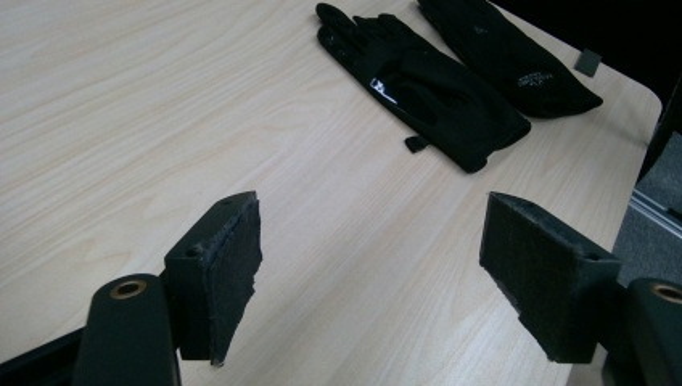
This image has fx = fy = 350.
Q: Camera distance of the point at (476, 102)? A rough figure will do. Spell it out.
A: two hundred ninety-one millimetres
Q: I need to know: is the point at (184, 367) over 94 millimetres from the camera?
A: yes
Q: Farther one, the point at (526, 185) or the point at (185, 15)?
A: the point at (185, 15)
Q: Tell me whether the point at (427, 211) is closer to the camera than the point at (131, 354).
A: no
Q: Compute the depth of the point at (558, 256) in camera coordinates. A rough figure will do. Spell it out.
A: seventy-two millimetres
